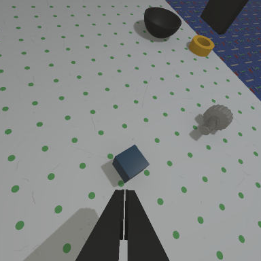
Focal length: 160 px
Prompt: does the gripper need to shift left to line up with the bolt
Options: No | Yes
Response: No

Prompt: Along the gripper's pointing direction, would the roll of tape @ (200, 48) lie beyond a 50 cm advance?
Options: No | Yes
Response: No

Prompt: what sideways move puts the gripper in line with the roll of tape?
Options: 16.0 cm right | 16.0 cm left
Response: 16.0 cm right

Prompt: From the fingertips, how would one move along the gripper's axes to arrive at the bowl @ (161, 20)?
Options: 8.2 cm right, 26.6 cm down and 30.1 cm forward | 8.2 cm left, 26.6 cm down and 30.1 cm forward | 8.2 cm right, 26.6 cm up and 30.1 cm forward | 8.2 cm left, 26.6 cm up and 30.1 cm forward
Response: 8.2 cm right, 26.6 cm up and 30.1 cm forward

Prompt: What move in the plane normal to the approach direction makes the tool tip face the cube head-on?
Response: 0.5 cm right and 1.2 cm up.

Prompt: Would you say the end effector should go up or down, in its camera view, to point directly at the bolt?
Options: up | down
Response: up

Prompt: How far must the jaws travel forward to reach the level of the cube?
Options: 2.8 cm | 4.4 cm
Response: 4.4 cm

Prompt: How far forward, along the gripper's axis, is the bolt from the tips of the jaws?
Options: 2.7 cm | 5.6 cm | 11.7 cm | 1.3 cm
Response: 11.7 cm

